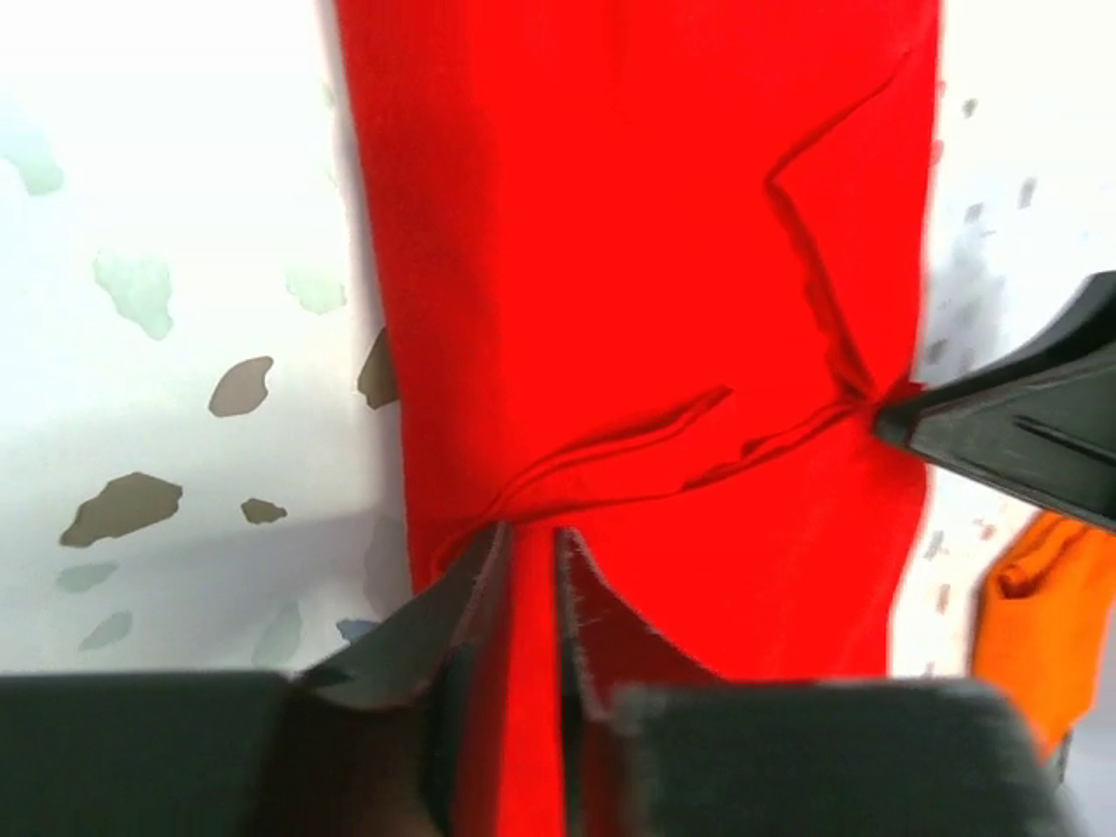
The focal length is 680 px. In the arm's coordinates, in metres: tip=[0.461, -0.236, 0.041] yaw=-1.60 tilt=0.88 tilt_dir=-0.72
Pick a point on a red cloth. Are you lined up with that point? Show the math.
Red cloth: pixel (646, 208)
Spot straight below the gripper: (491, 516)
Error right in the picture ≈ 0.055 m
Error up in the picture ≈ 0.075 m
Picture right, in the arm's axes = (cos(yaw), sin(yaw)) = (cos(-1.60), sin(-1.60)) = (-0.029, -1.000)
Picture up, in the arm's axes = (-sin(yaw), cos(yaw)) = (1.000, -0.029)
Move = error right × picture right + error up × picture up = 0.055 × (-0.029, -1.000) + 0.075 × (1.000, -0.029) = (0.073, -0.057) m
New position = tip + move = (0.461, -0.236) + (0.073, -0.057) = (0.534, -0.293) m
Length of the move = √(0.073² + (-0.057)²) = 0.093 m
Lined up (within 0.02 m)? 0.093 ≥ 0.02, so no
